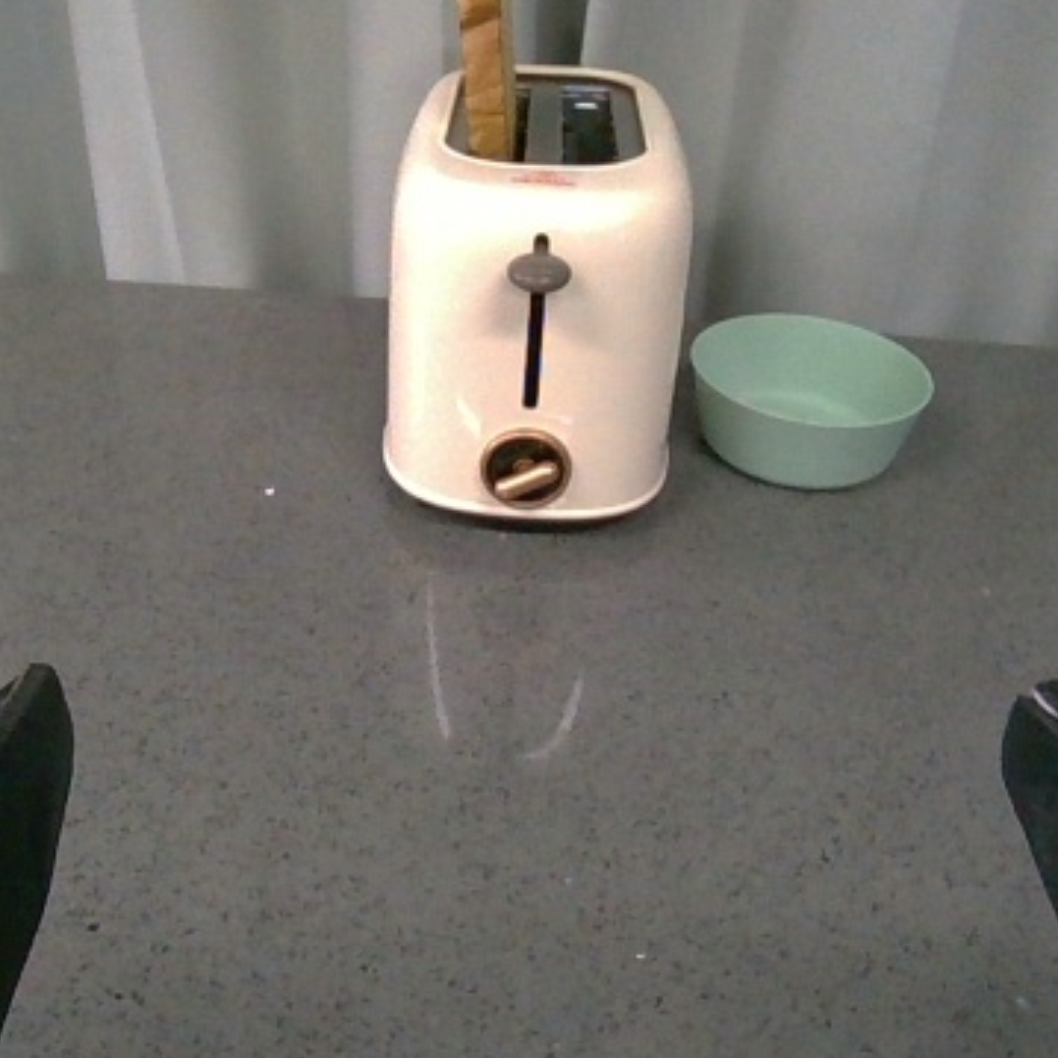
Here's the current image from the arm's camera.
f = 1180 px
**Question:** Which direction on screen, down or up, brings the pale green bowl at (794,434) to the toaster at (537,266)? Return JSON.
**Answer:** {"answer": "up"}

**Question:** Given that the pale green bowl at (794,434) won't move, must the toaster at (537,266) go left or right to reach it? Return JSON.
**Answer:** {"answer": "right"}

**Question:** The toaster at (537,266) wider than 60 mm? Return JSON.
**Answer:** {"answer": true}

